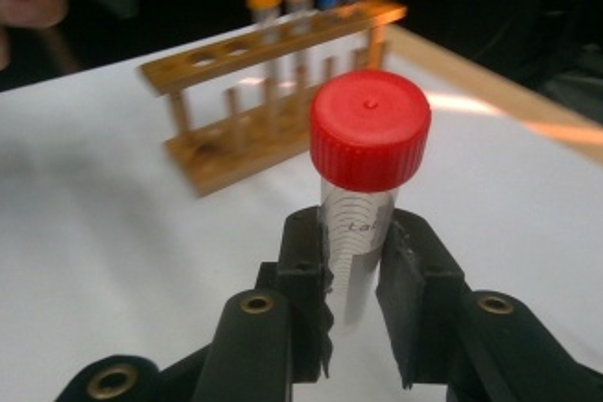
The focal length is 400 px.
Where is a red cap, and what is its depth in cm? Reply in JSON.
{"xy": [371, 107], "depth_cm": 5.4}
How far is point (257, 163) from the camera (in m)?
0.331
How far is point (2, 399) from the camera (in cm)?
21.5
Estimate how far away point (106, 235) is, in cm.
29.2
